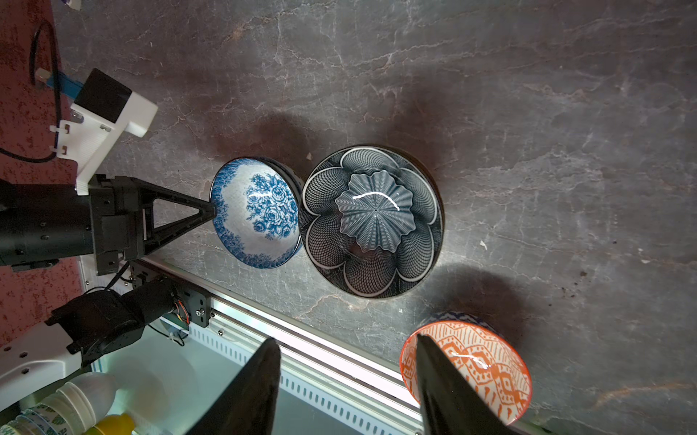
Query: Quick one: is the dark scalloped flower bowl at pixel column 371, row 222 leftward of the tool tip? Return a boolean.
Result: False
Query: alignment move for the orange-white diamond bowl at pixel column 479, row 373? Tell me briefly.
Result: Roughly 6.0 inches to the right and 7.3 inches down.
Query: Question for the scene: gripper goes 2 inches ahead in its facing direction — is the orange-white diamond bowl at pixel column 479, row 373 still beyond it? Return a boolean.
Result: True
